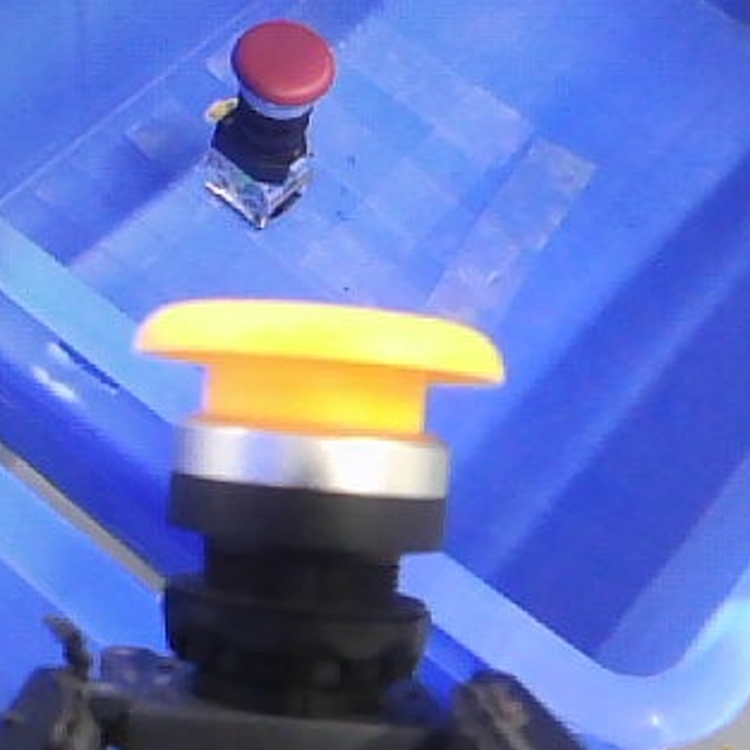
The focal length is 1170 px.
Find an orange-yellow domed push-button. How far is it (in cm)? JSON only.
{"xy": [298, 367], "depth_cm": 9.9}
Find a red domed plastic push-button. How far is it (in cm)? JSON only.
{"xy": [281, 58], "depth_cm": 43.2}
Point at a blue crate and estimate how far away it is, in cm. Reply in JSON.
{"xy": [729, 224], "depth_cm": 52.1}
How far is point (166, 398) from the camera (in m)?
0.263
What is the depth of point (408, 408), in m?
0.105
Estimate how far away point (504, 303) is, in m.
0.493
